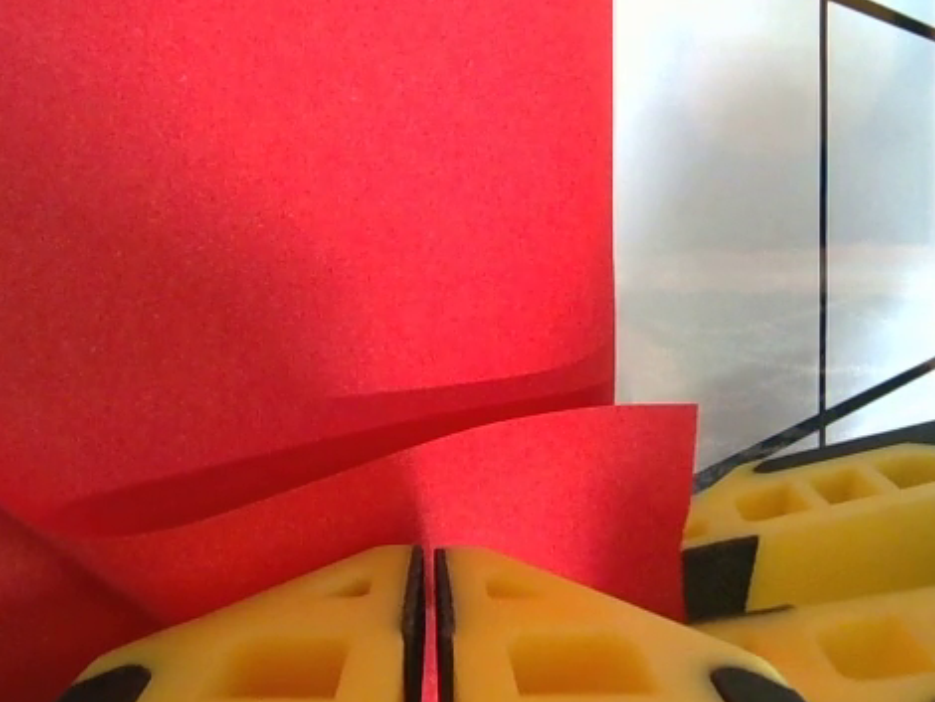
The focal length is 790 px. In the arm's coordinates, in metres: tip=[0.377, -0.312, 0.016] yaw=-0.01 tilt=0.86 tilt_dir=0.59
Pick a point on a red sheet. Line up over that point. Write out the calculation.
Red sheet: at (255, 82)
Going straight down, the gripper lands at: (401, 570)
Gap right in the image ≈ -0.022 m
Gap up in the image ≈ 0.056 m
Image right, in the arm's axes = (cos(yaw), sin(yaw)) = (cos(-0.01), sin(-0.01)) = (1.000, -0.010)
Image up, in the arm's axes = (-sin(yaw), cos(yaw)) = (0.010, 1.000)
Move = gap right * image right + gap up * image up = -0.022 * (1.000, -0.010) + 0.056 * (0.010, 1.000) = (-0.021, 0.056) m
Goal = tip + move = (0.377, -0.312) + (-0.021, 0.056) = (0.356, -0.256) m
Distance to move = sqrt((-0.021)^2 + 0.056^2) = 0.060 m
Lined up to begin with (within 0.02 m)? 0.060 >= 0.02, so no
